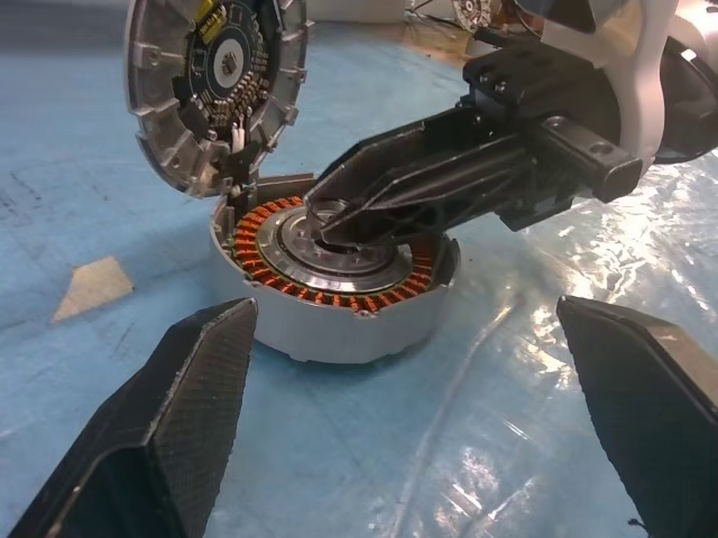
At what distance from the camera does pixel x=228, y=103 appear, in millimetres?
154 mm
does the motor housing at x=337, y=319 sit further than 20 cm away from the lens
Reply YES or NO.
NO
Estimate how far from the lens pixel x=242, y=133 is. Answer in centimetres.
16.4 cm
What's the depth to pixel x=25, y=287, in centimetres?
17.1 cm
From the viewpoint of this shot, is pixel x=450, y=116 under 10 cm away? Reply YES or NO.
NO
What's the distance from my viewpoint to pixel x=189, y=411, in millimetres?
67 mm
